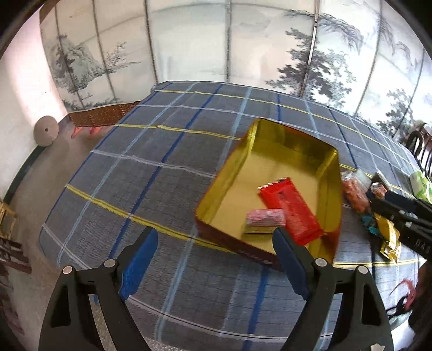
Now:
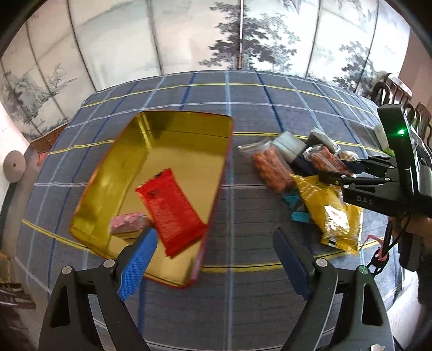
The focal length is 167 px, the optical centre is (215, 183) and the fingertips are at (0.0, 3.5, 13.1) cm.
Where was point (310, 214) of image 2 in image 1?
[379, 230]
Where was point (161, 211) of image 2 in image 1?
[290, 212]
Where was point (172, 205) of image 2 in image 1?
[297, 209]
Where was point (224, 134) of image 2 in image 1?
[320, 158]
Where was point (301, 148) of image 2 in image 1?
[369, 183]
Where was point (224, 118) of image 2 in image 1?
[329, 147]
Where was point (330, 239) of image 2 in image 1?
[384, 251]
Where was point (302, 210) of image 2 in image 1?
[374, 226]
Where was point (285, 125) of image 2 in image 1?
[356, 162]
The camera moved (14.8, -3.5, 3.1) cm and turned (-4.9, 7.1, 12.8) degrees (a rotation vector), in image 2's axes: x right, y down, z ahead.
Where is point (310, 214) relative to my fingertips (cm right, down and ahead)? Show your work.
Match in image 1: (379, 230)
Lens distortion: too large to triangulate
Depth: about 17.1 cm
Right of the camera: about 11.2 cm
Down from the camera: about 3.7 cm
From the fingertips = (right, down, depth) - fingertips = (11.2, 3.7, 17.1) - (0.0, 3.5, 13.1) = (11.2, 0.2, 4.0) cm
Between the fingers? no
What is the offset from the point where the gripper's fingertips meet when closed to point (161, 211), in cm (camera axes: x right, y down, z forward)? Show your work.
Match in image 1: (290, 212)
Lens distortion: too large to triangulate
Depth: about 19.6 cm
Right of the camera: about -6.6 cm
Down from the camera: about 3.4 cm
From the fingertips = (right, down, depth) - fingertips = (-6.6, 3.4, 19.6) - (0.0, 3.5, 13.1) = (-6.6, -0.1, 6.5) cm
Between the fingers? no
